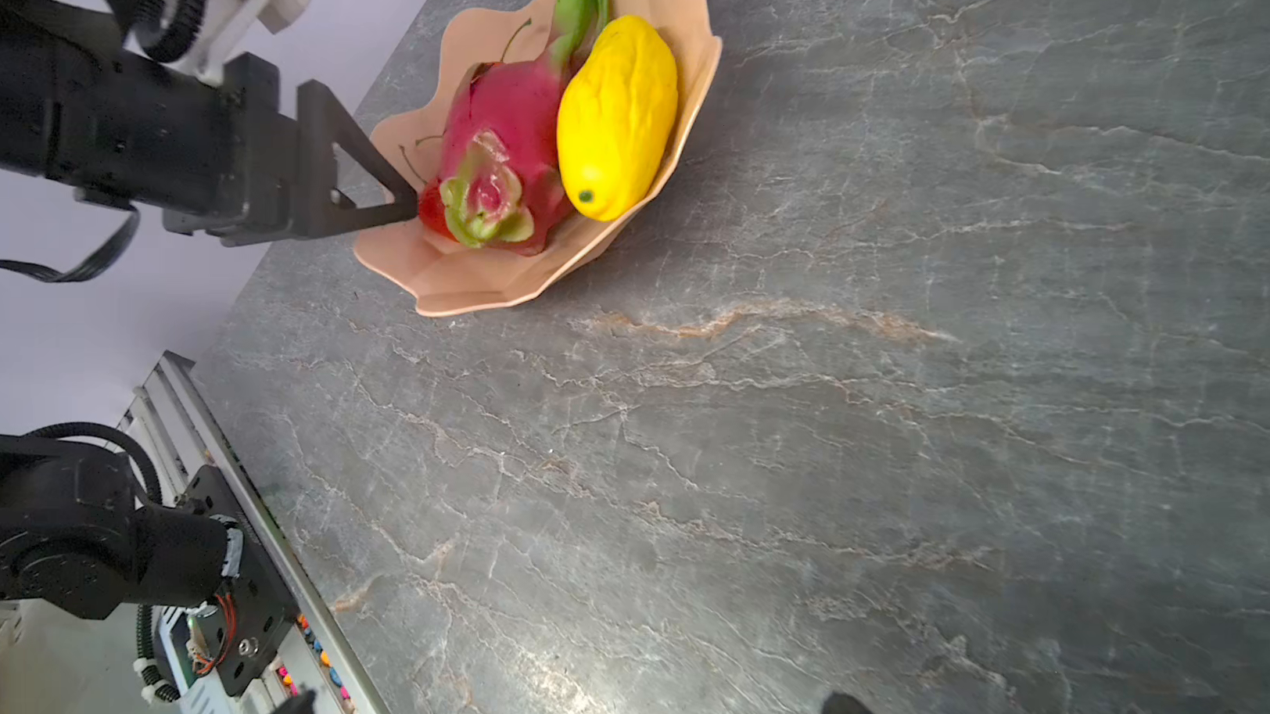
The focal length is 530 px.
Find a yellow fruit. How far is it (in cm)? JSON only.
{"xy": [619, 101], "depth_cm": 26.1}
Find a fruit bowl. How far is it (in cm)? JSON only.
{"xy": [458, 280], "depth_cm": 34.4}
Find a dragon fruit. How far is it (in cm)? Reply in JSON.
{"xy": [494, 199], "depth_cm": 28.2}
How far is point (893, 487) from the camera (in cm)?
21.2
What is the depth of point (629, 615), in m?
0.248
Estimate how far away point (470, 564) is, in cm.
30.4
